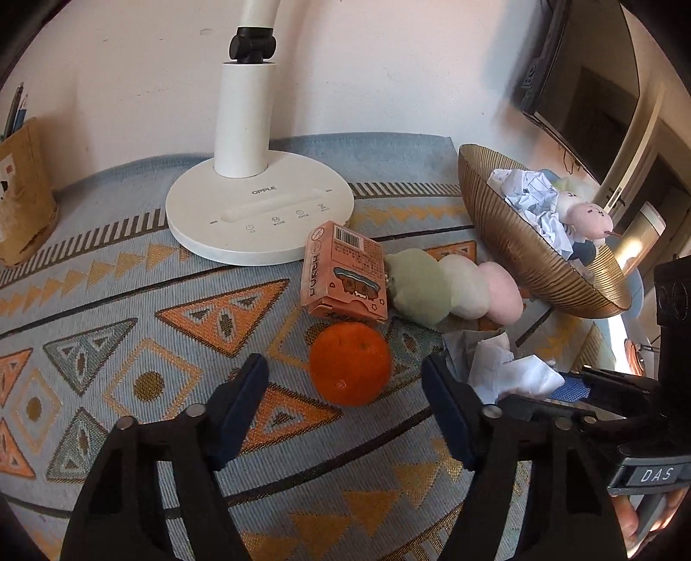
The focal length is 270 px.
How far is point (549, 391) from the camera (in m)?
0.093
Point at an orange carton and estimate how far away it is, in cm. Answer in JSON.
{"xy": [344, 281], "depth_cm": 13.5}
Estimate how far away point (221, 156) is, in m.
0.184
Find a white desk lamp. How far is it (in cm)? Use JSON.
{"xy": [250, 205], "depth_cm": 17.7}
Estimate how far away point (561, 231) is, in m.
0.157
